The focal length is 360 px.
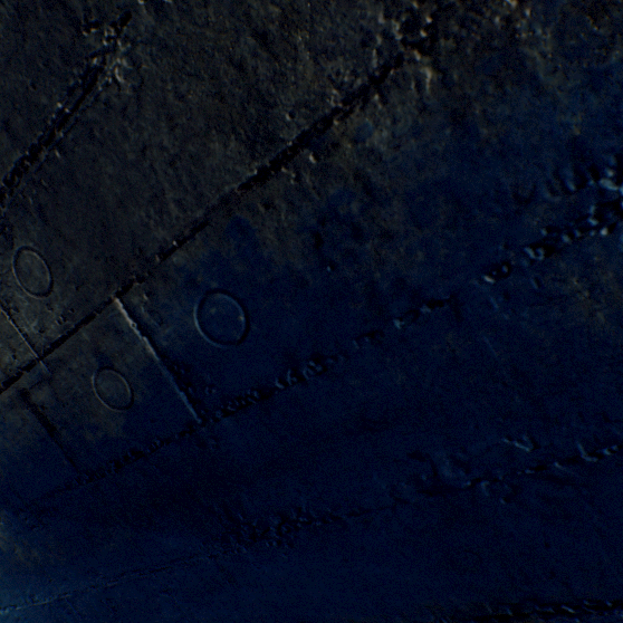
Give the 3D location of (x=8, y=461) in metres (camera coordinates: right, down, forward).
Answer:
(-0.94, 0.46, 1.05)

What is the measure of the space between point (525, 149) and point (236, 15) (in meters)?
0.47

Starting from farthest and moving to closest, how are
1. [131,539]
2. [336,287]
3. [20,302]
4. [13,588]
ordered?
[13,588] → [131,539] → [20,302] → [336,287]

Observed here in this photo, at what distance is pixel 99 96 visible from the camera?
639mm

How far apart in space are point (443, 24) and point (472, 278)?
34 centimetres

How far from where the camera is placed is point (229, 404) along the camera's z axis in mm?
759

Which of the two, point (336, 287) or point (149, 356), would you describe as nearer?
point (336, 287)

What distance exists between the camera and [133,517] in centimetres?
96

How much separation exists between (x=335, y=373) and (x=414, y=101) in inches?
17.8

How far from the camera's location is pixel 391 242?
22.9 inches

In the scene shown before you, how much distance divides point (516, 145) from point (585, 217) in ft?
0.44

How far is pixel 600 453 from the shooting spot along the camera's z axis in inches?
23.2

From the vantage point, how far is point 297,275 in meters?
0.64

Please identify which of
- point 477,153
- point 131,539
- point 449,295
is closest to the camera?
point 477,153

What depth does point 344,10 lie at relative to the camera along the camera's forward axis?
51cm

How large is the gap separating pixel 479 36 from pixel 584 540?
0.81 m

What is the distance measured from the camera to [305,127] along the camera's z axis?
566 millimetres

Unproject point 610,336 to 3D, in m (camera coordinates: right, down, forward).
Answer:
(0.43, 0.04, 0.54)

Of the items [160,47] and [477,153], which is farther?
[160,47]

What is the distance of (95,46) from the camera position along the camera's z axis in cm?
62

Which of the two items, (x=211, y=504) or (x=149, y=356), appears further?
(x=211, y=504)

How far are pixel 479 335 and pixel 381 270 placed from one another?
7.4 inches

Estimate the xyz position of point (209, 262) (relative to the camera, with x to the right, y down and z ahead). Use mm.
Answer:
(-196, -92, 676)
